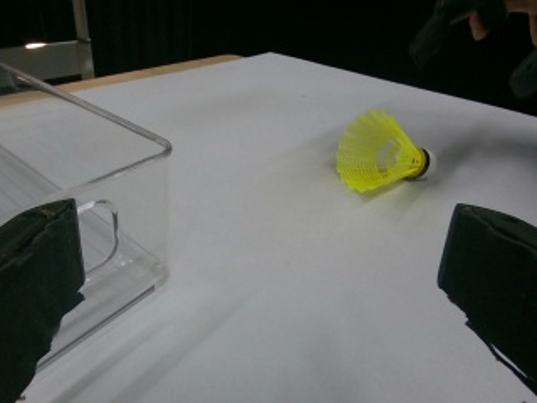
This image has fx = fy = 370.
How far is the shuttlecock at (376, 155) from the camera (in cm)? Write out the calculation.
Physical span ≈ 6.2 cm
Opposite edges: (346, 185), (403, 131)
Apparent span = √((403 - 346)² + (185 - 131)²) = 79 px
Depth = focal length × physical span / apparent span = 370 × 6.2 / 79 = 29.0 cm
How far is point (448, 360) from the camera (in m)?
0.17
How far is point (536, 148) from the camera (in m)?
0.41
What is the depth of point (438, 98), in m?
0.54
